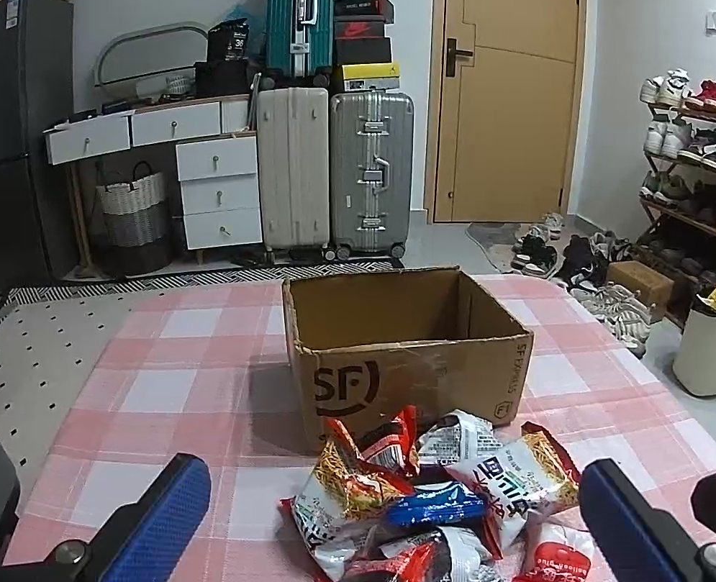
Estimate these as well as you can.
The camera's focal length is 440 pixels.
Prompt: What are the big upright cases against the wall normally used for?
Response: Carrying belongings when travelling

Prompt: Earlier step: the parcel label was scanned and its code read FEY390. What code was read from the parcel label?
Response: FEY390

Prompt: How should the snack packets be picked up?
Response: Grip them gently so the packaging doesn't burst and the contents aren't crushed.

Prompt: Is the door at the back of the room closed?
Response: Yes, the door is closed.

Prompt: Please report the distance between the lens and the point at (21, 321).
Response: approx. 2.0 meters

Prompt: Along the viewing direction, how far away is the pink checked tablecloth at pixel (176, 398)?
Response: approx. 0.6 meters

